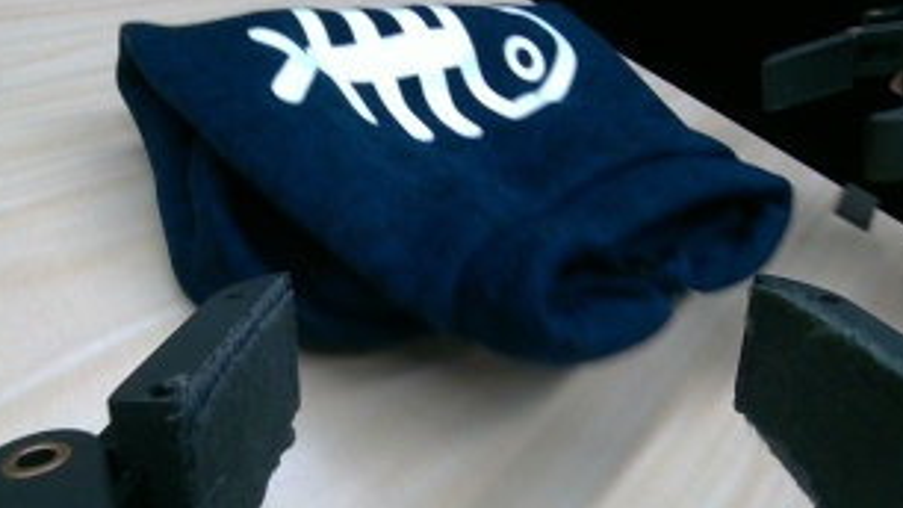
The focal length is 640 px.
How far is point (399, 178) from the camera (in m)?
0.17
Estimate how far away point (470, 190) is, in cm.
17.8
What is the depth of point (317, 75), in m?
0.20
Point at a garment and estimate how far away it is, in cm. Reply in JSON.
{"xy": [426, 169], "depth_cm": 18.4}
